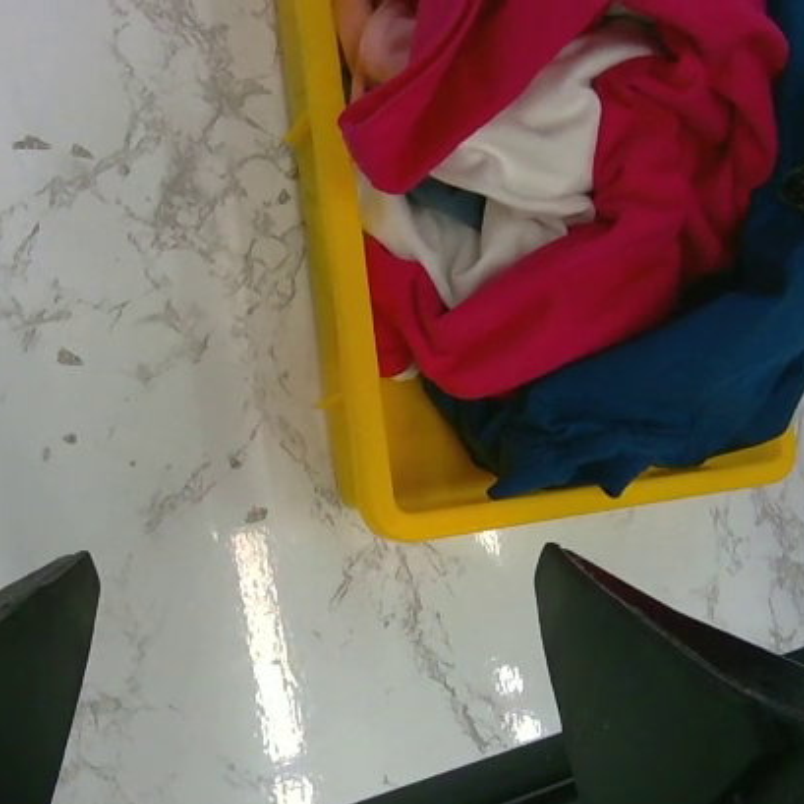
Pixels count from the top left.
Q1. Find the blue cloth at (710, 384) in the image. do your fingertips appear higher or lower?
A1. In the image, the fingertips appear lower than the blue cloth at (710, 384).

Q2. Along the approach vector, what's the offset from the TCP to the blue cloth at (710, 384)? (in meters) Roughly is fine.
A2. About 0.15 meters, forward only.

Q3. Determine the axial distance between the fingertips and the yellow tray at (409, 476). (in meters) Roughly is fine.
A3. Close to 0.16 meters.

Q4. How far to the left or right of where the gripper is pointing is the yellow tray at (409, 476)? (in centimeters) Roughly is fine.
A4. That's 4 centimeters to the right.

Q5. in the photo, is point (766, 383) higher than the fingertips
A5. Yes.

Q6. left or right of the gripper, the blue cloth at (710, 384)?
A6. Pretty sure it's right.

